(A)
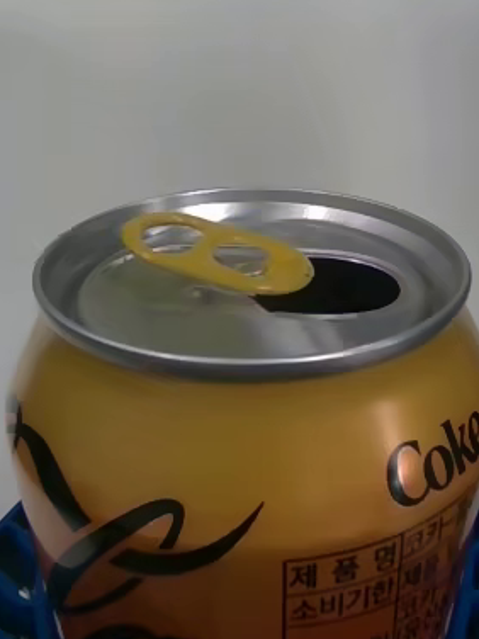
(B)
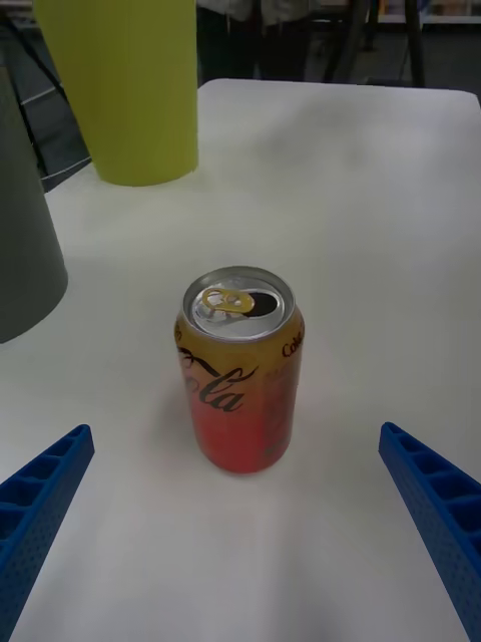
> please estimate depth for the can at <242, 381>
18.5 centimeters.
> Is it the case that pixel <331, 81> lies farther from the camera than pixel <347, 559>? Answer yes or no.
Yes.
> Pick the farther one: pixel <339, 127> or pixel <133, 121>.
Pixel <339, 127>.
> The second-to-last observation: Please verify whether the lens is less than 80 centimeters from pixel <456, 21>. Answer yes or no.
Yes.
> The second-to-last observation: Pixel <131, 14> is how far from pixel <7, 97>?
8.8 centimeters.
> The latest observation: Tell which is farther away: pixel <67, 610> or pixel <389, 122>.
Pixel <389, 122>.
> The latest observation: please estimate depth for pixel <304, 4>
149.2 centimeters.
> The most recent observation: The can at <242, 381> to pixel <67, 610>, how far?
15.5 centimeters.
